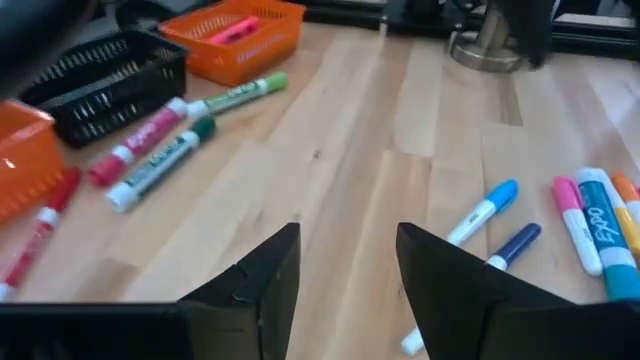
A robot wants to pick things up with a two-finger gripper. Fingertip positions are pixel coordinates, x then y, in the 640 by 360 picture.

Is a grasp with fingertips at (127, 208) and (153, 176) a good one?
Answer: No

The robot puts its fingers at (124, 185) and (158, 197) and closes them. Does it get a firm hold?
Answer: Yes

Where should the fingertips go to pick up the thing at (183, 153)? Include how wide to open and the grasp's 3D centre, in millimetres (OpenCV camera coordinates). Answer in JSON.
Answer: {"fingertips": [[134, 168], [183, 184]], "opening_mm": 52, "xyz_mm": [-138, -6, 272]}

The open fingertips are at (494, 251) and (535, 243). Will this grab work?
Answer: No

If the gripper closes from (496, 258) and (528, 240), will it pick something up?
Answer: No

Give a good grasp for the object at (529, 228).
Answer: [[494, 232], [537, 264]]

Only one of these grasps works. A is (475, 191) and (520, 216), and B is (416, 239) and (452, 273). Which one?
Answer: A

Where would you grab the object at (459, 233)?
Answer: [[465, 199], [505, 228]]

